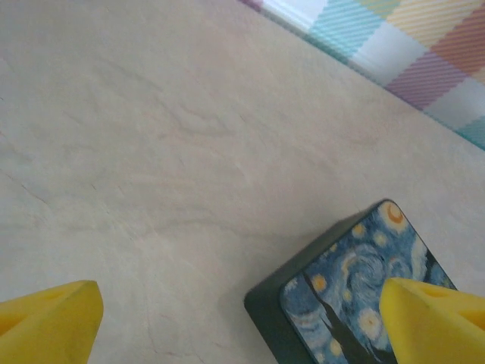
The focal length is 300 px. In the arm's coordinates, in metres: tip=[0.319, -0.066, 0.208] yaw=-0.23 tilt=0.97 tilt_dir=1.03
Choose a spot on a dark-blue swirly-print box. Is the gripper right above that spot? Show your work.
Dark-blue swirly-print box: at (348, 296)
Spot straight below the gripper: (148, 316)
Gap right in the picture ≈ 0.147 m
Gap up in the picture ≈ 0.013 m
Picture right, in the arm's axes = (cos(yaw), sin(yaw)) = (cos(-0.23), sin(-0.23)) = (0.974, -0.228)
Picture up, in the arm's axes = (-sin(yaw), cos(yaw)) = (0.228, 0.974)
Move = gap right * picture right + gap up * picture up = 0.147 * (0.974, -0.228) + 0.013 * (0.228, 0.974) = (0.146, -0.021) m
Target = tip + move = (0.319, -0.066) + (0.146, -0.021) = (0.465, -0.087) m
Distance to move = sqrt(0.146^2 + (-0.021)^2) = 0.148 m
Lined up (within 0.02 m)? 0.148 >= 0.02, so no
